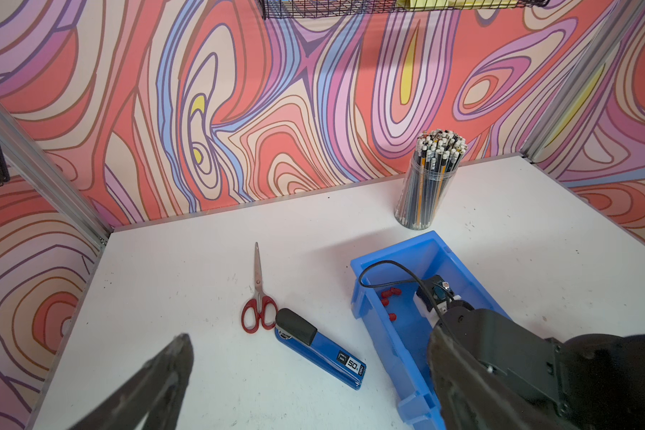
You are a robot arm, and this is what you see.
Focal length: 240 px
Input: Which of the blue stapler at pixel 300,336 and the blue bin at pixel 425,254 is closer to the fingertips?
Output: The blue stapler.
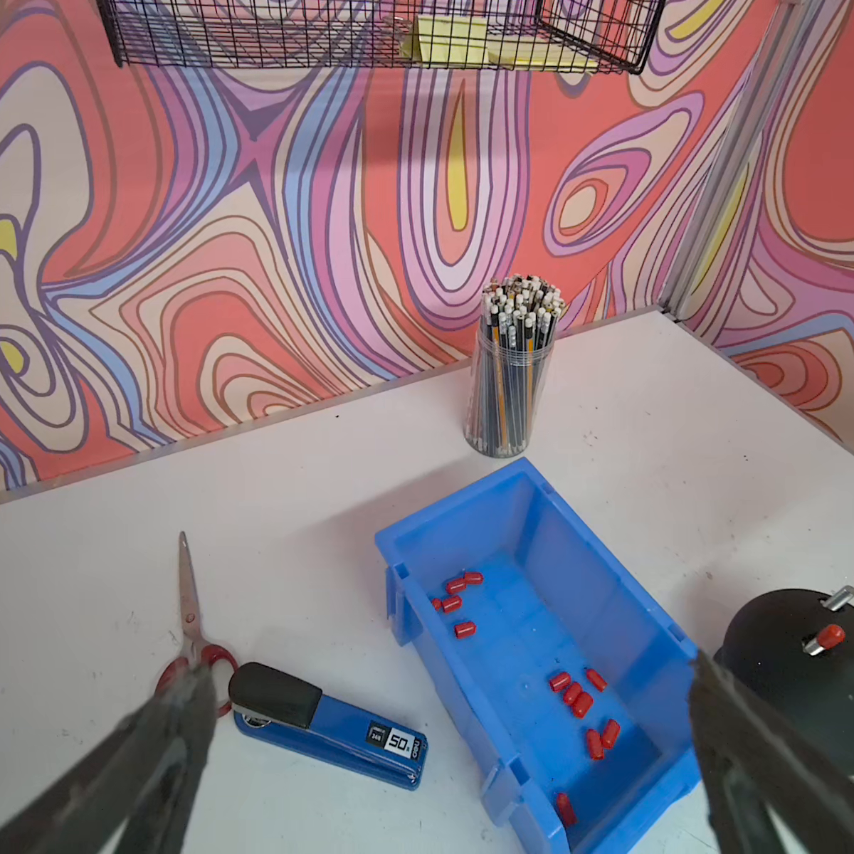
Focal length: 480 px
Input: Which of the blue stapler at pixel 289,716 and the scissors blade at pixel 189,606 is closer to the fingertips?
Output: The blue stapler.
